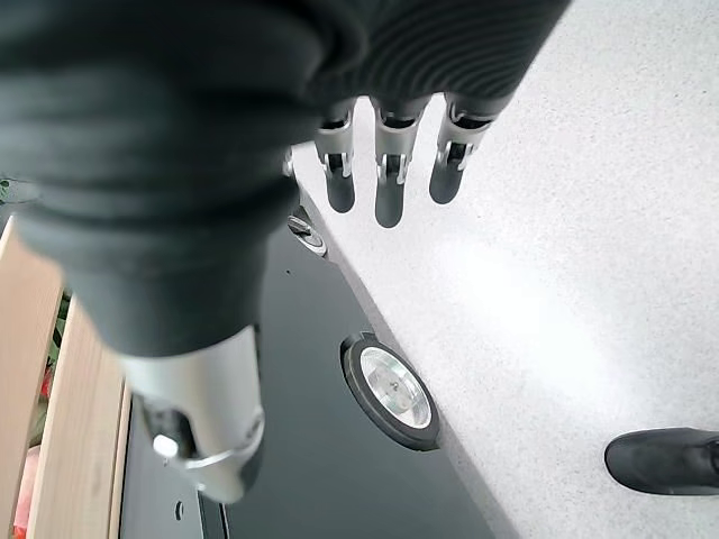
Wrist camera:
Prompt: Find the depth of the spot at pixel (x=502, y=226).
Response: The estimated depth of the spot at pixel (x=502, y=226) from the camera is 662 mm.

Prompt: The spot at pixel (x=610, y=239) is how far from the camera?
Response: The distance from the camera to the spot at pixel (x=610, y=239) is 538 mm.

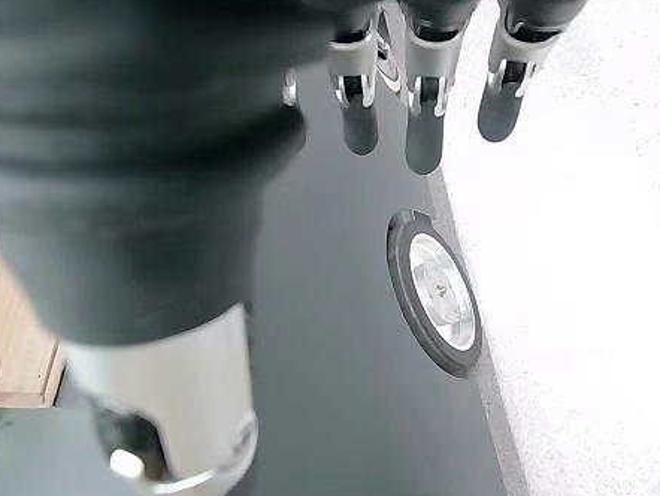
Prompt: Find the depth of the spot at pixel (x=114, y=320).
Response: The estimated depth of the spot at pixel (x=114, y=320) from the camera is 67 mm.

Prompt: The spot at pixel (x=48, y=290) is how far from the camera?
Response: The distance from the camera to the spot at pixel (x=48, y=290) is 65 mm.

